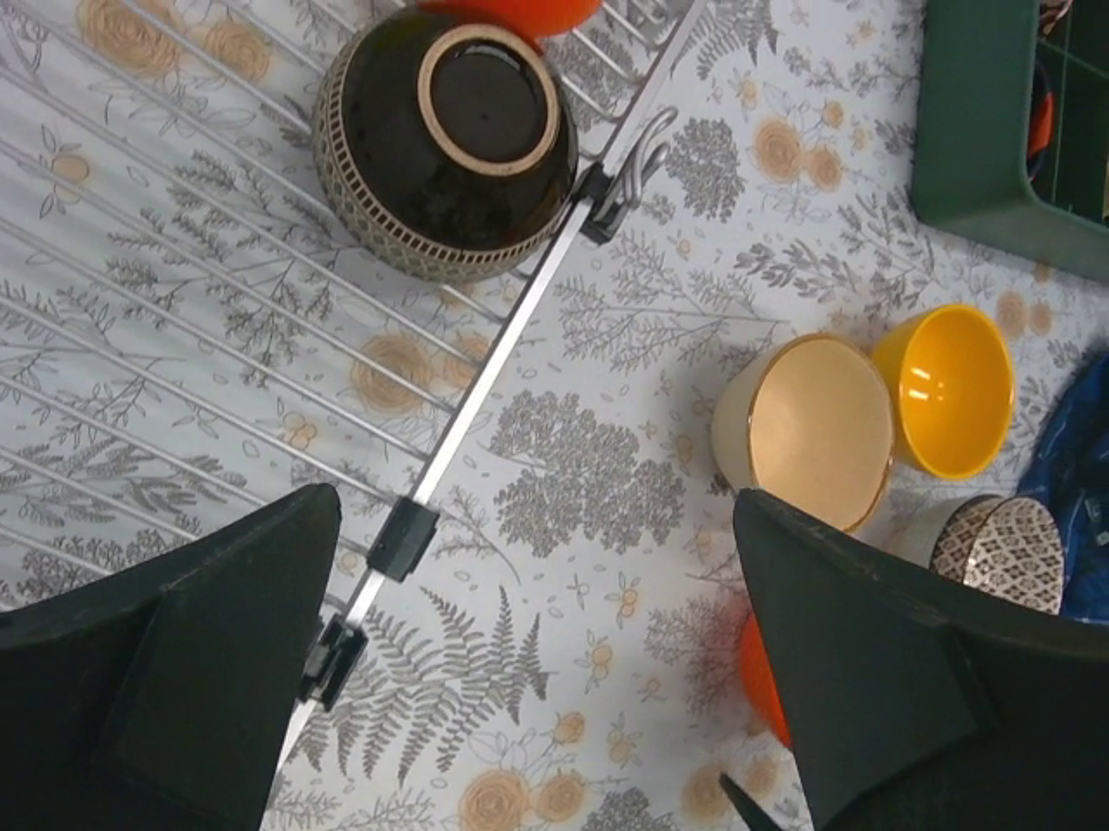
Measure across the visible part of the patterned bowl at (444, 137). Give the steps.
Actual span ≈ 10.2 cm
Opposite edges: (323, 81), (562, 207)
Span in the image = √((562 − 323)² + (207 − 81)²) = 270 px
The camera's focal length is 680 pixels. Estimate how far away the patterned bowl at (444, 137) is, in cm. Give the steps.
Distance from the camera = focal length × actual span ÷ span in the image = 680 × 10.2 ÷ 270 = 25.7 cm
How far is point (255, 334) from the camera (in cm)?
30.8
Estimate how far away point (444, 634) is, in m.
0.349
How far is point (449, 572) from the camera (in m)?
0.349
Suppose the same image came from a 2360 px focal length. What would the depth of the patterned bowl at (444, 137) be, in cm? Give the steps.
Distance from the camera = focal length × actual span ÷ span in the image = 2360 × 10.2 ÷ 270 = 89.2 cm
